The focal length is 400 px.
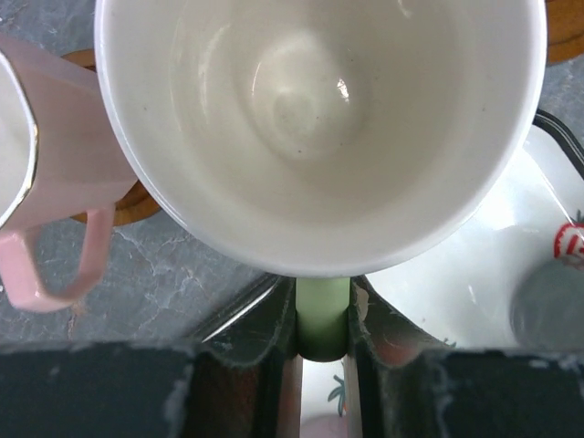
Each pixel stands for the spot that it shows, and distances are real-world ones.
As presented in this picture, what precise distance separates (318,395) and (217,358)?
0.848 ft

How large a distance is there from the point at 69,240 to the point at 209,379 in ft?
0.931

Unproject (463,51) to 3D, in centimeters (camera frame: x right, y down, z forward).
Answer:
(4.1, -4.0, 9.1)

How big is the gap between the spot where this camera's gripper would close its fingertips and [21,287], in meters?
0.122

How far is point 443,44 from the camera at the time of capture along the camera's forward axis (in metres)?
0.098

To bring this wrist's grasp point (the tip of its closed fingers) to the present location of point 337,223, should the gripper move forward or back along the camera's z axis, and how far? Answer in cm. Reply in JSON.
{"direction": "back", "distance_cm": 5.4}

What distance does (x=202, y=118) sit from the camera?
4.19 inches

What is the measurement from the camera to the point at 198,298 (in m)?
0.276

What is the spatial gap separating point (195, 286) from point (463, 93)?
0.741 feet

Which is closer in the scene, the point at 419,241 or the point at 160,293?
the point at 419,241

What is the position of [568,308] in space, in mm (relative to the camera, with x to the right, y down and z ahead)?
(143, 46, 189)

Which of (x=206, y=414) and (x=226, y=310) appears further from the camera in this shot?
(x=226, y=310)

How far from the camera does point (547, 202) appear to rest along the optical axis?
0.765ft

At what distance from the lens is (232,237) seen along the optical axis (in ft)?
0.262

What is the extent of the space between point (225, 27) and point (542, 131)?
196 millimetres

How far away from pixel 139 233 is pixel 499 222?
0.237 metres

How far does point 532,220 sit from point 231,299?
20.4cm

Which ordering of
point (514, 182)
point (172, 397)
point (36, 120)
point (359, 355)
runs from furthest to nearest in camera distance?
point (514, 182), point (36, 120), point (359, 355), point (172, 397)

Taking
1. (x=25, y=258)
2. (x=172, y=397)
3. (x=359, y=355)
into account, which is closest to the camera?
(x=172, y=397)

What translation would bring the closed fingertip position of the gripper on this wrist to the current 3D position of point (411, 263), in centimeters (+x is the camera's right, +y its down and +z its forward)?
(6.6, 1.0, 10.1)

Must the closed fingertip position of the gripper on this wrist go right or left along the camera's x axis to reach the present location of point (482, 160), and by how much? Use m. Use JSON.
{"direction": "right", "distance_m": 0.027}

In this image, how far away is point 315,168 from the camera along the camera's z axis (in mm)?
133

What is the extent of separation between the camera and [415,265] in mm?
250

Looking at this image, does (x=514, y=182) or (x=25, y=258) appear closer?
(x=25, y=258)

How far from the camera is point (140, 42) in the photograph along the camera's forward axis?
0.083 metres

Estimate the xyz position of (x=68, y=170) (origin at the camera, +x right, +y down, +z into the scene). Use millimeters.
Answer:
(-88, -19, 164)

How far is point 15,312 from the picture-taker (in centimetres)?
29.5
